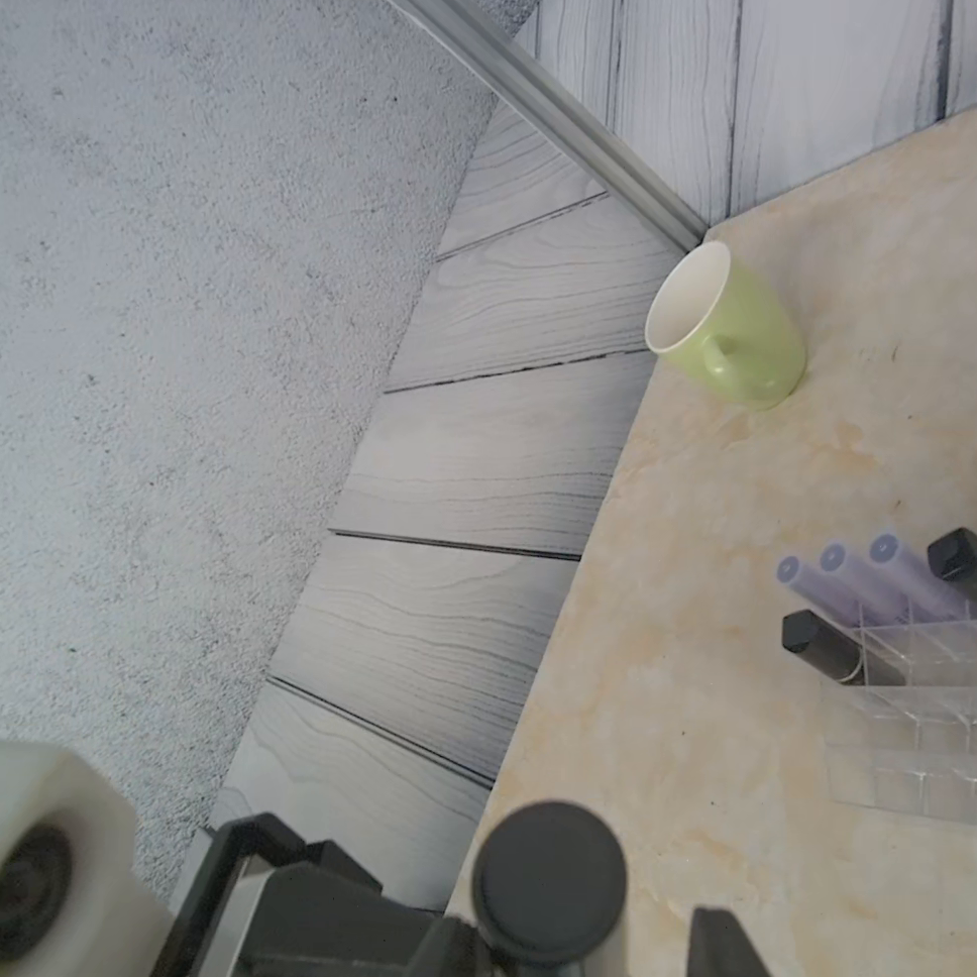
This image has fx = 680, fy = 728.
Quick question, how long is the green mug (centimeters)? Just the number. 12.2
Estimate depth: the green mug. [centimeters] Just the number. 44.8
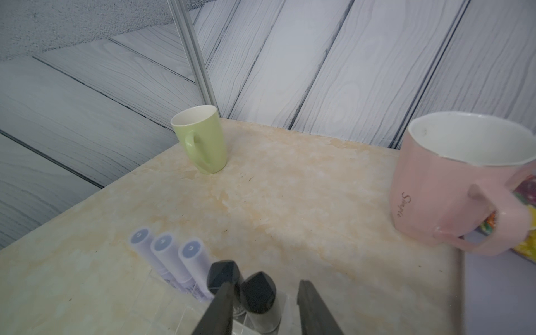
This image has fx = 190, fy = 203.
Estimate depth: the lilac lipsticks. [centimeters] Just the number. 12.3
